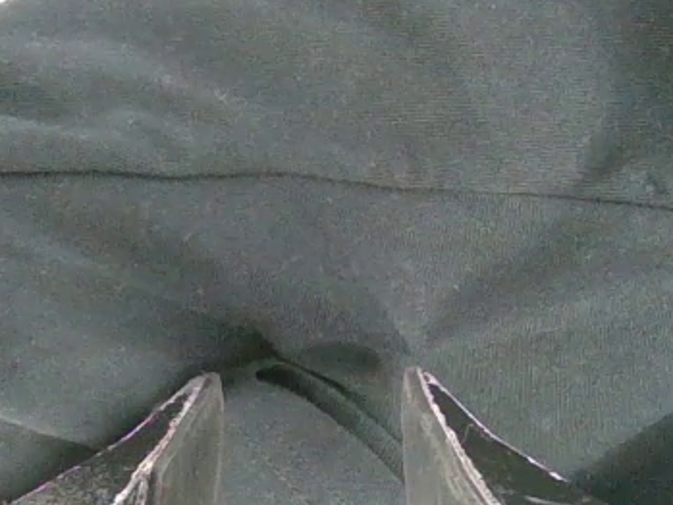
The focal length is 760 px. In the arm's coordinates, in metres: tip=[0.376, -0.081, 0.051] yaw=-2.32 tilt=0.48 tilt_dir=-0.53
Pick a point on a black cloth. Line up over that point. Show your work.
Black cloth: pixel (540, 120)
Going straight down, the gripper lands at: (313, 372)
Gap right in the picture ≈ 0.041 m
Gap up in the picture ≈ 0.051 m
Picture right, in the arm's axes = (cos(yaw), sin(yaw)) = (cos(-2.32), sin(-2.32)) = (-0.681, -0.732)
Picture up, in the arm's axes = (-sin(yaw), cos(yaw)) = (0.732, -0.681)
Move = gap right · picture right + gap up · picture up = 0.041 · (-0.681, -0.732) + 0.051 · (0.732, -0.681) = (0.009, -0.065) m
Goal = tip + move = (0.376, -0.081) + (0.009, -0.065) = (0.385, -0.146) m
Distance to move = √(0.009² + (-0.065)²) = 0.066 m
Lined up to begin with (within 0.02 m)? 0.066 ≥ 0.02, so no
